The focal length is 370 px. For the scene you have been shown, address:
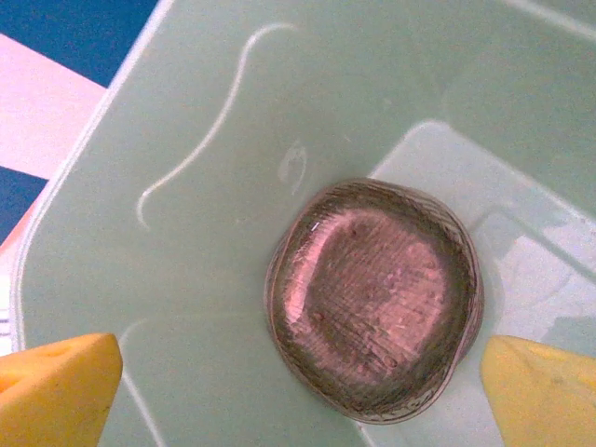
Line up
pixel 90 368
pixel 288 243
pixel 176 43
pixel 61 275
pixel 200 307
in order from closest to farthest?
pixel 90 368, pixel 176 43, pixel 61 275, pixel 200 307, pixel 288 243

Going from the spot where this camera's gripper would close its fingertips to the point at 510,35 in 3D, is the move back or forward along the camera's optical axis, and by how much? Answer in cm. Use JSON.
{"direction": "forward", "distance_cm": 4.0}

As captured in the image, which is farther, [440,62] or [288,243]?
[288,243]

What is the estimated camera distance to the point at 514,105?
0.570ft

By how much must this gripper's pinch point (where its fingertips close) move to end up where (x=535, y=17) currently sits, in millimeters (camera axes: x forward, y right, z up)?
(24, 76, 101)

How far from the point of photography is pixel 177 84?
171 millimetres

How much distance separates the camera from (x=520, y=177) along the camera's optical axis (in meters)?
0.228

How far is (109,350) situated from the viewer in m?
0.090

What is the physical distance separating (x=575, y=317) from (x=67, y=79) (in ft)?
1.297

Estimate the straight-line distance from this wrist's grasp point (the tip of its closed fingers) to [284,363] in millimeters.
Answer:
182

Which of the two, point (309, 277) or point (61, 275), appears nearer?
point (61, 275)

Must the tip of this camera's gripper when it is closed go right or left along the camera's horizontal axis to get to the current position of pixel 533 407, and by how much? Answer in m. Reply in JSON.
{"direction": "right", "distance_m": 0.048}

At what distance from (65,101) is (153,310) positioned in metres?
0.216

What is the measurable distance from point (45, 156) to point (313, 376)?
31.9cm

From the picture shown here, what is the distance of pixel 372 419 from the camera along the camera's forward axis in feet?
0.750

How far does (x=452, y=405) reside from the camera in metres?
0.223

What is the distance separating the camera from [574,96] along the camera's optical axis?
0.448 ft

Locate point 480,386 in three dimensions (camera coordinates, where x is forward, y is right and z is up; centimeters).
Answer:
(21.6, 11.0, -9.8)

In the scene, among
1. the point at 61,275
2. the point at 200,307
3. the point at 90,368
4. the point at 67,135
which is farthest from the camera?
the point at 67,135

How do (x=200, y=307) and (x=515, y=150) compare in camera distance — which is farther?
(x=200, y=307)

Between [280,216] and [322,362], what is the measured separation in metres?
0.109

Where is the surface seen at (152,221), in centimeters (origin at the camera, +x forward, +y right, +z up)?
(20.9, -8.2, 0.1)

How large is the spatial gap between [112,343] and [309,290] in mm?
202

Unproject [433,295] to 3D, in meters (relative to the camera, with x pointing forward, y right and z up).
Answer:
(0.228, 0.086, -0.045)

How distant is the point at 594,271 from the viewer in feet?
0.646

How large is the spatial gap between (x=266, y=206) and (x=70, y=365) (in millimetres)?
180

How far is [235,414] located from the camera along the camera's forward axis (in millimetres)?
202
